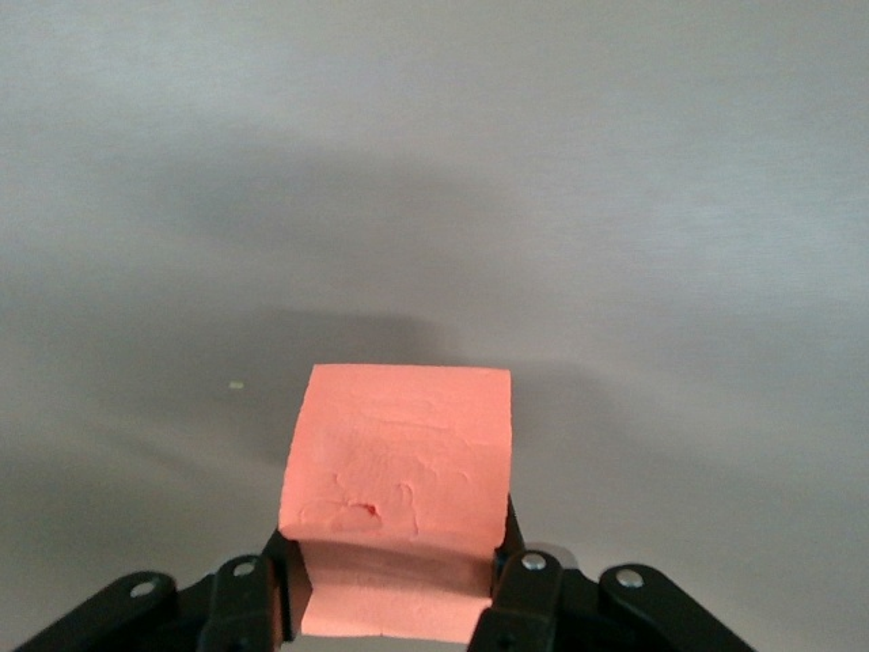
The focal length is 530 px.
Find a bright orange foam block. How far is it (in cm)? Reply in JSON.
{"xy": [397, 481], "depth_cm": 13.4}
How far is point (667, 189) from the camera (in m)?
0.215
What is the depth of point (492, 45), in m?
0.212
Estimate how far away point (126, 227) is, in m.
0.249
